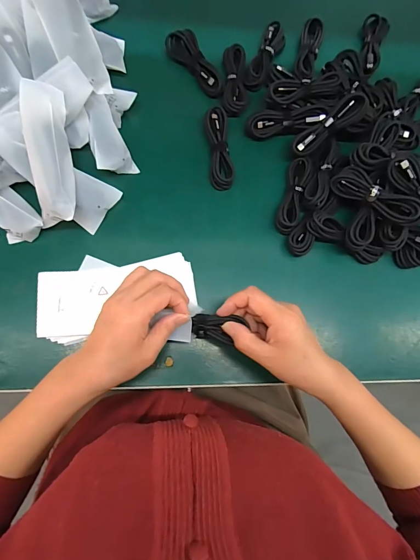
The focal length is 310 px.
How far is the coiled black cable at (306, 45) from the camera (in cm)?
46.7
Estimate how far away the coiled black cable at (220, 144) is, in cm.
42.9
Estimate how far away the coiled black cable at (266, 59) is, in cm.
46.4
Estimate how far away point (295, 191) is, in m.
0.41
